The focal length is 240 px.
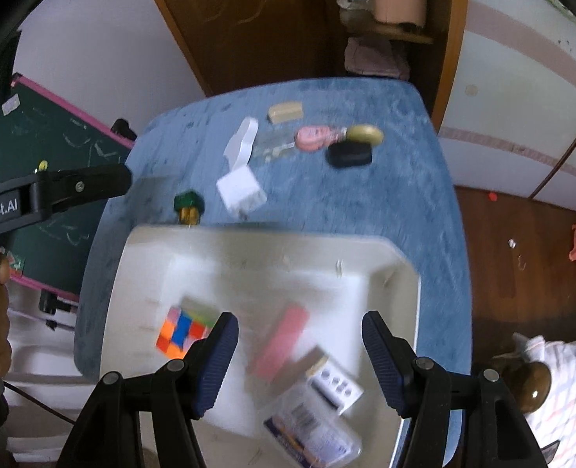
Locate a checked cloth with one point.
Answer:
[564, 388]

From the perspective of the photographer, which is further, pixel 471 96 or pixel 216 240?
pixel 471 96

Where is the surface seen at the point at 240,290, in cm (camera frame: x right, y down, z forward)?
(-5.7, 6.7, 27.9)

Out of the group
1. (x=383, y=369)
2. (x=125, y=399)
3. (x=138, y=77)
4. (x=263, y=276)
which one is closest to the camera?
(x=125, y=399)

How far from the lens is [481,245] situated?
824 mm

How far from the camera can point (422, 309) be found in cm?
22.2

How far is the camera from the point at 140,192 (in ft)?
1.35

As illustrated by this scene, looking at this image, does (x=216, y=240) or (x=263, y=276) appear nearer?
(x=216, y=240)

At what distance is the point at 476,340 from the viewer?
678mm

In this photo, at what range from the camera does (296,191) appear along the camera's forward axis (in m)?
0.32

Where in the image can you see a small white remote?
(337, 384)

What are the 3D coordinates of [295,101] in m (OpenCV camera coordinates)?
(0.011, -0.255, 0.414)

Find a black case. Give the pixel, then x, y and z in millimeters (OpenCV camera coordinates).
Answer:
[348,155], at (79, -105, 302)

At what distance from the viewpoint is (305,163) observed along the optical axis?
1.115 feet

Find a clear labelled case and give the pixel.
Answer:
(309, 431)

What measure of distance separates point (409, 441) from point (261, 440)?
0.806ft

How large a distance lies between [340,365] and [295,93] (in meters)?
0.47

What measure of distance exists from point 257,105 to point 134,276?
377 millimetres

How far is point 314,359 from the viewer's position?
0.23 m

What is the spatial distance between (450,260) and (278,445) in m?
0.27

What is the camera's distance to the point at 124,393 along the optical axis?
0.182 ft

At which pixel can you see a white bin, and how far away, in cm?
(258, 259), 26.5 cm

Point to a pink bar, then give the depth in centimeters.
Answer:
(282, 341), 22.5 centimeters
